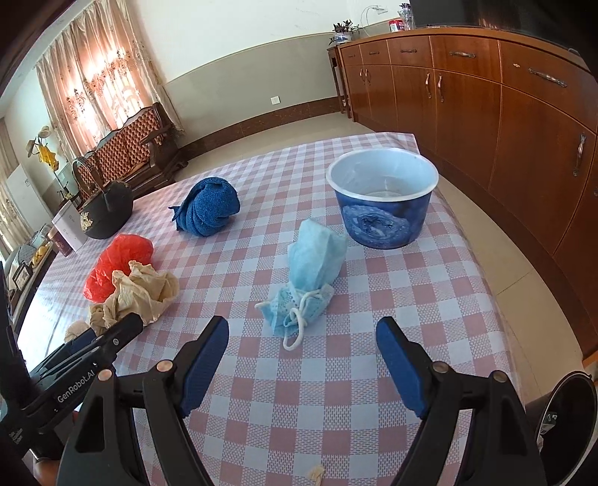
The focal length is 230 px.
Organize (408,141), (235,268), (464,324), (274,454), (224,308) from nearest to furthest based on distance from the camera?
(274,454), (464,324), (224,308), (235,268), (408,141)

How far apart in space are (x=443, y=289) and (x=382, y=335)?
0.208 ft

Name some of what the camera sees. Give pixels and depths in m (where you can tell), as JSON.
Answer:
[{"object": "small scrap", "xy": [316, 473]}, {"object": "wooden sideboard", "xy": [505, 112]}, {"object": "light blue face mask", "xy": [314, 280], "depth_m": 0.129}, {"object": "blue paper bowl", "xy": [381, 202], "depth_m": 0.132}, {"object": "dark bin", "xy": [568, 408]}]

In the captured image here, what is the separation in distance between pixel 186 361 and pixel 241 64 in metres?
2.58

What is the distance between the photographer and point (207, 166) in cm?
187.7

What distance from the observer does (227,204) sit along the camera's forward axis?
210 millimetres

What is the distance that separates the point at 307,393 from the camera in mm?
112

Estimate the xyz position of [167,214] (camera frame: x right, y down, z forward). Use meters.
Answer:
(-0.222, -0.072, 0.329)

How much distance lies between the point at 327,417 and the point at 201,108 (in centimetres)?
268.3

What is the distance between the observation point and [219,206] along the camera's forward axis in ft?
0.68

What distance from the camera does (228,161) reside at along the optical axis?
5.838ft

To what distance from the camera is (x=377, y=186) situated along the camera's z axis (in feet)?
0.66

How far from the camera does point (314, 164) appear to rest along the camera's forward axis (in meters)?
0.30

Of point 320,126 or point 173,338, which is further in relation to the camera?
point 320,126

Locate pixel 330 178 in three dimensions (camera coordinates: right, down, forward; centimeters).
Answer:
(2.1, -5.7, 15.8)

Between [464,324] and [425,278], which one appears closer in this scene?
[464,324]

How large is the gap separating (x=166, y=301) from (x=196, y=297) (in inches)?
1.11

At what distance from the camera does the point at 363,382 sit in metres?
0.11
